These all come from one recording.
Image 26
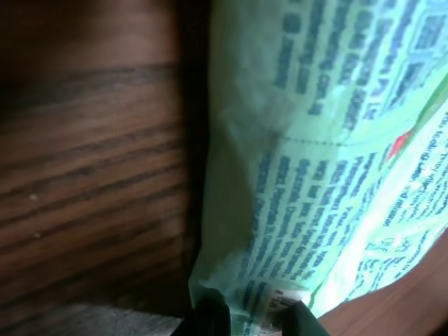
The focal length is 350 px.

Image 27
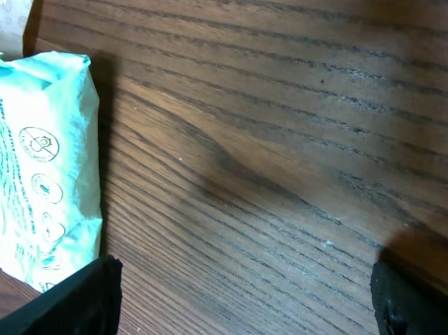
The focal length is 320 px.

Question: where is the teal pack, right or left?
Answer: left

